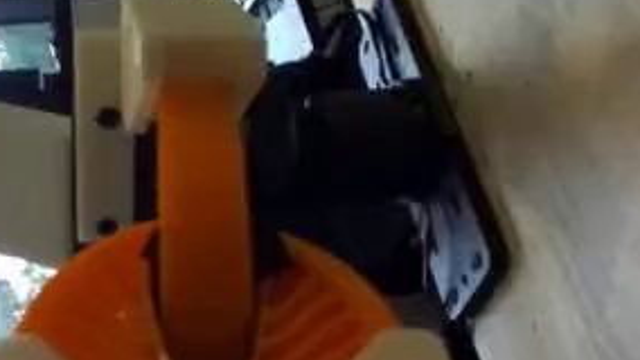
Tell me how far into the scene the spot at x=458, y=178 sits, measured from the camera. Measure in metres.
The spot at x=458, y=178 sits about 0.435 m away.
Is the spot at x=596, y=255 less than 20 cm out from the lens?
no
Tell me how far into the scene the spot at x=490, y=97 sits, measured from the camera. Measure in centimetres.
Looks like 41.4 cm.
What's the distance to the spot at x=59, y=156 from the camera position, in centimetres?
Estimated at 29.9 cm.
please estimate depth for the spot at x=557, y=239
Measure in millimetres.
Looks like 367 mm.
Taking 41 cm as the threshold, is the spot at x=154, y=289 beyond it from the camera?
no
